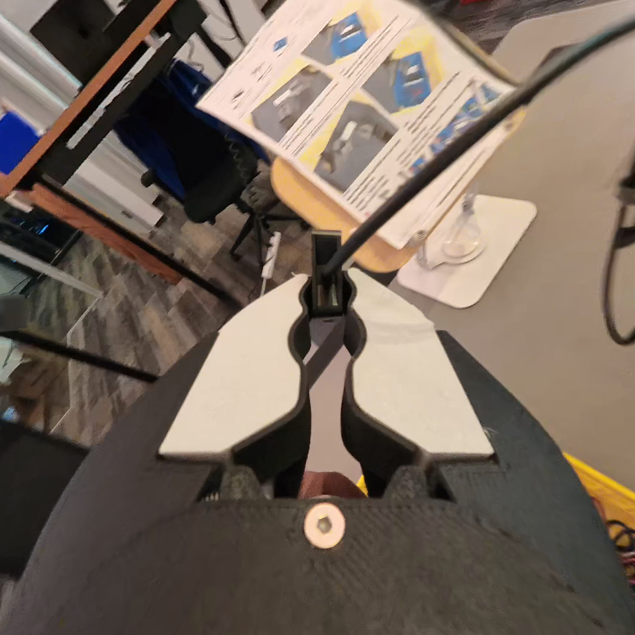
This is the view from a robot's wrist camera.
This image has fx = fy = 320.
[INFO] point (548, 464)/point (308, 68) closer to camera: Point (548, 464).
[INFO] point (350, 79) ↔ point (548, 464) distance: 20.5 inches.
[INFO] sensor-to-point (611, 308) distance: 16.1 inches.
